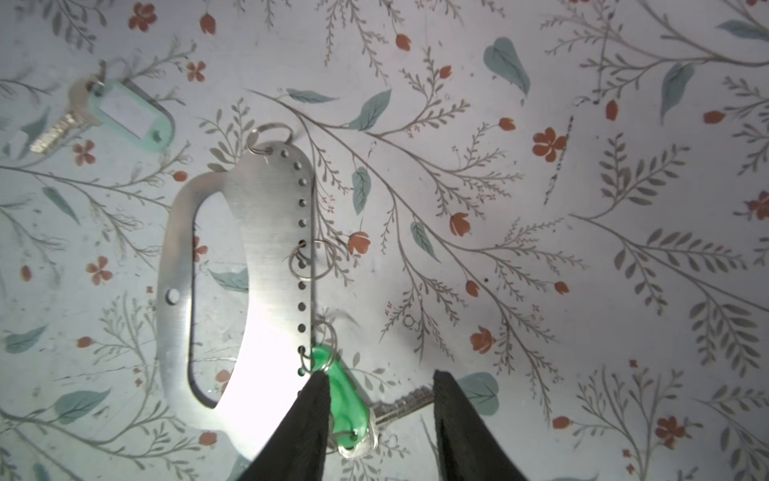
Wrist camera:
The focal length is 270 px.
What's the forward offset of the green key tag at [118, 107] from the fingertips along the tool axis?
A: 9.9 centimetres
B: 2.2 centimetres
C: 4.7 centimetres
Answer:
A
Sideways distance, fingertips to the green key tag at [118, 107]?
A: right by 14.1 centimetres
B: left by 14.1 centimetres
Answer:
B
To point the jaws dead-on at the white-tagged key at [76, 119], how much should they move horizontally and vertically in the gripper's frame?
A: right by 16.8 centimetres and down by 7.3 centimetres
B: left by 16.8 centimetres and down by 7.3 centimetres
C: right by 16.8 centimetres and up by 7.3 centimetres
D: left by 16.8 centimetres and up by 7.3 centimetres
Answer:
D
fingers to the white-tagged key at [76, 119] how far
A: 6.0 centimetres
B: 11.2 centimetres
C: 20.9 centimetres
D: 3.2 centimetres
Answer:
C
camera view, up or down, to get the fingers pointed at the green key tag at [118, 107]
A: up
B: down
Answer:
A
